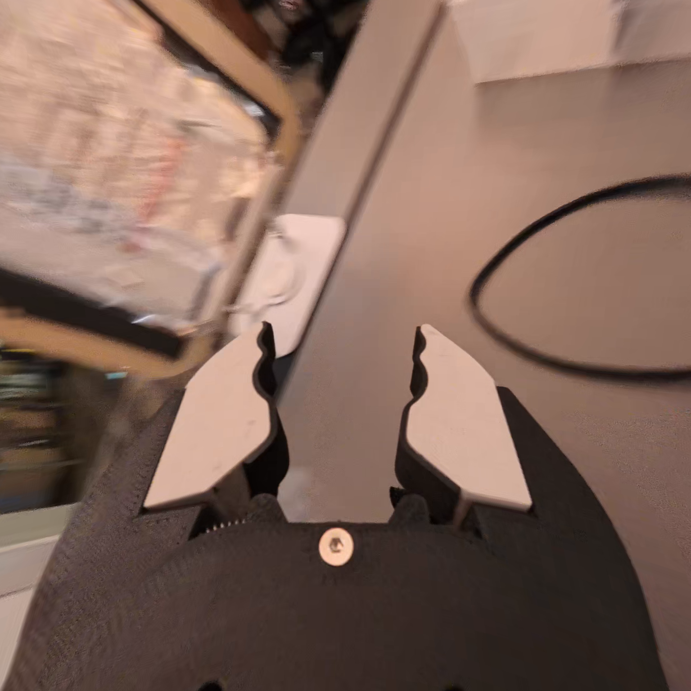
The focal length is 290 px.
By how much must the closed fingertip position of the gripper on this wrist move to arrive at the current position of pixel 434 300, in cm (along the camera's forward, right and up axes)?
(17.4, 9.8, 4.0)

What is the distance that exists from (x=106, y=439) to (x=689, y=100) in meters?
3.472

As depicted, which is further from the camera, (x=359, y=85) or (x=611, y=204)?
(x=359, y=85)

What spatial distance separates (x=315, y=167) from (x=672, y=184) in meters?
0.441

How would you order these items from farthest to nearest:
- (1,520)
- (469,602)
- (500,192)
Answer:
(1,520) > (500,192) > (469,602)

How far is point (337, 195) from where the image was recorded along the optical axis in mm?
445

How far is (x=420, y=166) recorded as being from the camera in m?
0.370

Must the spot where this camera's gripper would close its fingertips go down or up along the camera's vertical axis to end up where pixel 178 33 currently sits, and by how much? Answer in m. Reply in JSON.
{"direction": "up", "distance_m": 0.263}

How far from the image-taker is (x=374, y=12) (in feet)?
1.639

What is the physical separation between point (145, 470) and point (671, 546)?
0.299 m

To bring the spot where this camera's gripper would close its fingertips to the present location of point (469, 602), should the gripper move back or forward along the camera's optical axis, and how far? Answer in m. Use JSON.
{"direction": "back", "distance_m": 0.100}

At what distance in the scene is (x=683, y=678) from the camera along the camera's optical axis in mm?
172

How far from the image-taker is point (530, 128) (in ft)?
0.991

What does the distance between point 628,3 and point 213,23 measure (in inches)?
13.71

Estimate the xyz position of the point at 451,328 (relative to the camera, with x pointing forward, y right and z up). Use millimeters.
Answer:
(300, 110, 17)

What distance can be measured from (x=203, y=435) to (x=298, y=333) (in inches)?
13.70

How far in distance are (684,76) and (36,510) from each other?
3.924 meters

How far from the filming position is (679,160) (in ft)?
0.755

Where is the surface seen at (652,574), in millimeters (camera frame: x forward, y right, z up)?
(188, 199, -148)

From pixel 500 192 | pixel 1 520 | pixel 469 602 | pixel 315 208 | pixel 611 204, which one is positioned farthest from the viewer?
pixel 1 520

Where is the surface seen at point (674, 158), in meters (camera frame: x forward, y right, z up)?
(0.232, 0.263, 0.150)

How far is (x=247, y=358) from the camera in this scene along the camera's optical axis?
0.102 meters

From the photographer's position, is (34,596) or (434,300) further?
(434,300)

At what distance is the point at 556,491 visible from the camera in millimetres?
62

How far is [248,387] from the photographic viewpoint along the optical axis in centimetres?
9.0

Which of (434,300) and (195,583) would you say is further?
(434,300)

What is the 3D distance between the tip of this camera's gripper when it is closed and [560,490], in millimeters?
102
